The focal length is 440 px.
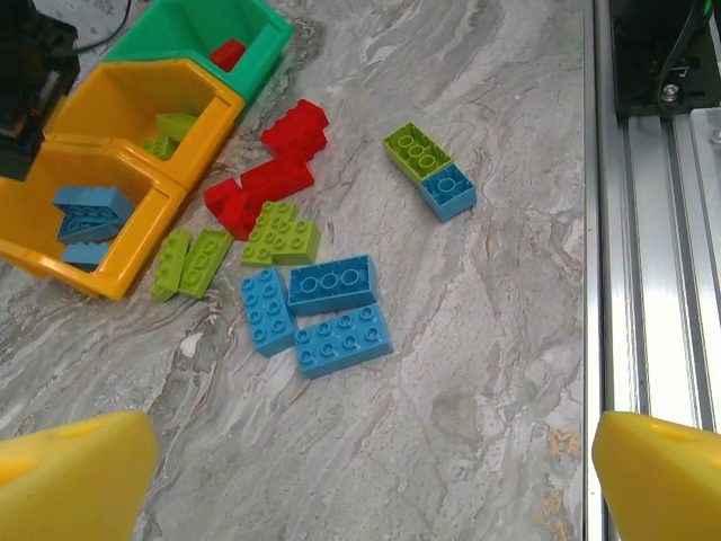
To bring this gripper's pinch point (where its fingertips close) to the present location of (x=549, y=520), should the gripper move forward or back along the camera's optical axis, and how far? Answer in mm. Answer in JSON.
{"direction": "forward", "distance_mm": 142}

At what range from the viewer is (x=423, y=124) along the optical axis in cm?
41.3

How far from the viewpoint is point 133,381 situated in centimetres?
35.9

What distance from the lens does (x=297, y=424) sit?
30.1 centimetres

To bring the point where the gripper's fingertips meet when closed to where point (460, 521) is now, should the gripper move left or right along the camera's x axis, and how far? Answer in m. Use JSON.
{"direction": "right", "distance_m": 0.052}

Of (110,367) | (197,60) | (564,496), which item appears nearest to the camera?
(564,496)

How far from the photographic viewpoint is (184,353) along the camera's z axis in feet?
1.18

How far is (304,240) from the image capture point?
35.8 centimetres

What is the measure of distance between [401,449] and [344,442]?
38 millimetres

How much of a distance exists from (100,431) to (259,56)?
49.0cm

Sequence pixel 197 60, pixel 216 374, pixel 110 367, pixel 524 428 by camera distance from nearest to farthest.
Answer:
pixel 524 428
pixel 216 374
pixel 110 367
pixel 197 60

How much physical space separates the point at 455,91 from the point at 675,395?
12.26 inches

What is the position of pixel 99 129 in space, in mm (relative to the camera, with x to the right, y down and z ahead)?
(-304, -162, 500)

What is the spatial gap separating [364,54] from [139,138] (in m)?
0.29

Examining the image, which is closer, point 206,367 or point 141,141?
point 206,367

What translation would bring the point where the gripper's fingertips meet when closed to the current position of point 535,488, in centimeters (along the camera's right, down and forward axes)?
(9.3, 8.6, 15.1)

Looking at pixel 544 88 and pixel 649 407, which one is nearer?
pixel 649 407

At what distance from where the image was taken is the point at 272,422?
1.009 ft

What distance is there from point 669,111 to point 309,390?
346 millimetres

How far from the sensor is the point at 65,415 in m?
0.36

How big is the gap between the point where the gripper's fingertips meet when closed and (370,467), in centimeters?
20.1

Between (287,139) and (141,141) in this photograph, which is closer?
(287,139)

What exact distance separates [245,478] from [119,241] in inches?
9.09

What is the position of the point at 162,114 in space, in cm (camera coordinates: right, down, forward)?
(-22.9, -17.7, 49.4)

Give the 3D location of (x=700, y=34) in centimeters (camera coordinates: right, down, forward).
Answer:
(27.3, -19.3, 35.7)

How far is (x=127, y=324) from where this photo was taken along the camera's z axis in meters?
0.39

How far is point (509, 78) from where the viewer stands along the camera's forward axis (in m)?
0.41
